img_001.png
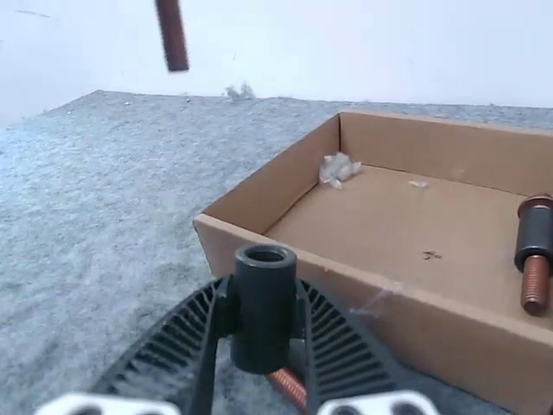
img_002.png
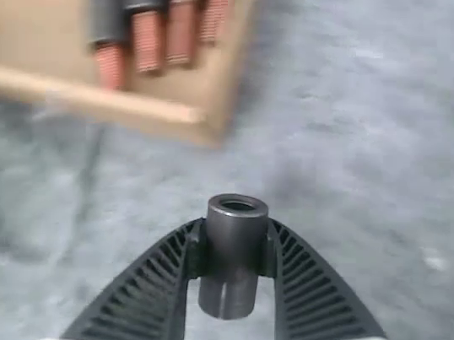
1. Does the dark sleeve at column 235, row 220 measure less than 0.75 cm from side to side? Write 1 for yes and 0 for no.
0
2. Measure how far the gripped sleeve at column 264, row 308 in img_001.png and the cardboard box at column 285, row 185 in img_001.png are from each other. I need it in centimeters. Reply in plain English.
I'd say 14.6 cm.
